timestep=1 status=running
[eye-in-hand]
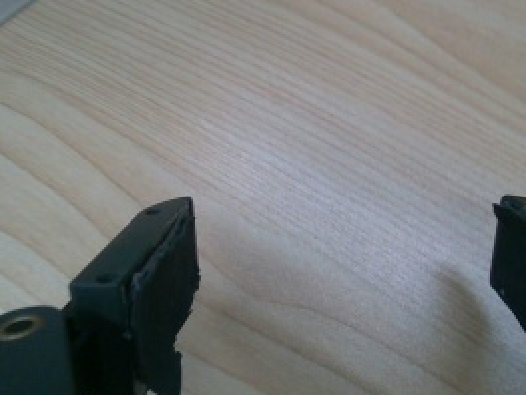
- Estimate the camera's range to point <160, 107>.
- 14.5 cm
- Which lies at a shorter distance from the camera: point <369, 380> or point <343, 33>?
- point <369, 380>
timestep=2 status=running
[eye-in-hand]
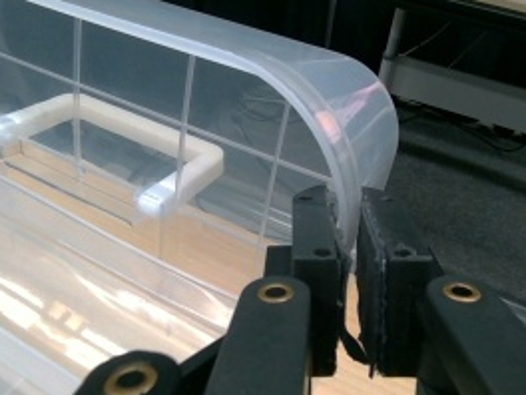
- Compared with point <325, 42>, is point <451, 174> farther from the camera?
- no
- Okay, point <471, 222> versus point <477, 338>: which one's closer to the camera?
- point <477, 338>
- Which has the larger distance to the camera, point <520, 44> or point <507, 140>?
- point <507, 140>
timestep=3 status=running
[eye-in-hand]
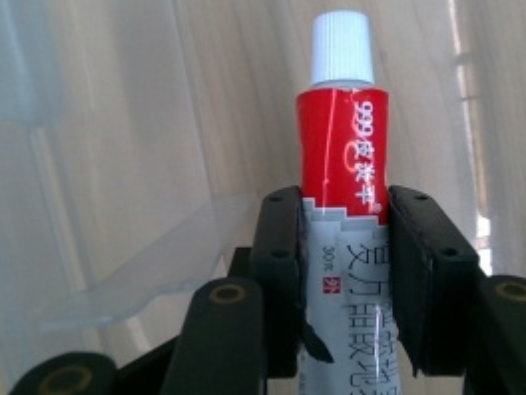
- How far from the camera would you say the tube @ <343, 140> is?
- 9.0 cm
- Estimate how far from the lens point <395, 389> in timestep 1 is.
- 10.0 cm
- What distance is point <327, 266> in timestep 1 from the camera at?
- 11.5 cm
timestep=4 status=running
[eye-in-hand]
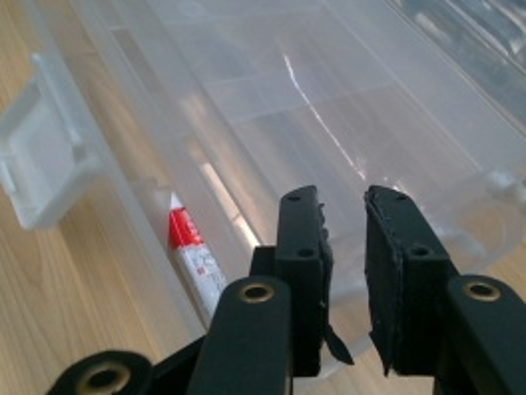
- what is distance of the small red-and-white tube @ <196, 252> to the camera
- 25.4 cm
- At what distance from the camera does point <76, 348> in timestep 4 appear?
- 23.3 cm
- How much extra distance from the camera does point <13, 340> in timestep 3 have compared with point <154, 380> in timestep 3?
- 10.0 cm
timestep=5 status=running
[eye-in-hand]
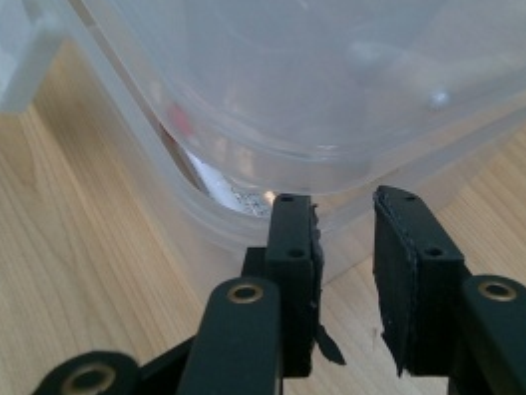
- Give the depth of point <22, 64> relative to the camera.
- 17.4 cm
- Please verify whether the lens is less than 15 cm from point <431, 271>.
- yes
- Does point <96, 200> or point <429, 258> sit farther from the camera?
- point <96, 200>
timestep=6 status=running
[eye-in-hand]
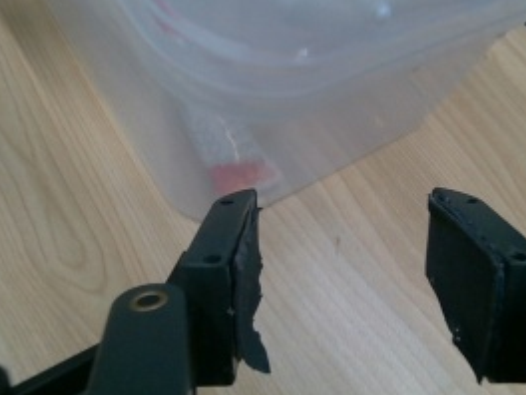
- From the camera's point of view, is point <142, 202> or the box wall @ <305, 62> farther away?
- point <142, 202>
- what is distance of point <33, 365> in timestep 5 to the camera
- 18.7 cm
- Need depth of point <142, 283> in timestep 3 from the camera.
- 16.1 cm
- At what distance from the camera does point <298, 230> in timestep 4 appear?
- 8.9 cm
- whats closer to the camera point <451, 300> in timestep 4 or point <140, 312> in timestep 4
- point <451, 300> in timestep 4
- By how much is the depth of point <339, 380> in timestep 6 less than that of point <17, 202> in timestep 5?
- 3.7 cm
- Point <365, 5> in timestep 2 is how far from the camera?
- 178.2 cm
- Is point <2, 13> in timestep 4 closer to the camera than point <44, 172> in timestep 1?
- no
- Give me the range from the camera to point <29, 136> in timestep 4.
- 21.9 cm
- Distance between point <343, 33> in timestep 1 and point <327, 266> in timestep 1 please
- 8.7 cm
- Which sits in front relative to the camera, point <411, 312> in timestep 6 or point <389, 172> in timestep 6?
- point <411, 312> in timestep 6
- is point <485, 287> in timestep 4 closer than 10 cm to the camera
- yes
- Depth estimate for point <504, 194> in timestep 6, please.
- 25.2 cm
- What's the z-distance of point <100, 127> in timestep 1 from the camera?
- 14.3 cm
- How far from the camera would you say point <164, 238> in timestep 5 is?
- 22.2 cm
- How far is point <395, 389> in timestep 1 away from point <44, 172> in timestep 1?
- 11.7 cm
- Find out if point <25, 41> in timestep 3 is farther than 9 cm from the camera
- yes
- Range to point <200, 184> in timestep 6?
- 21.2 cm
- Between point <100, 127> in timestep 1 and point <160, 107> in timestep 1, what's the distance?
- 2.0 cm
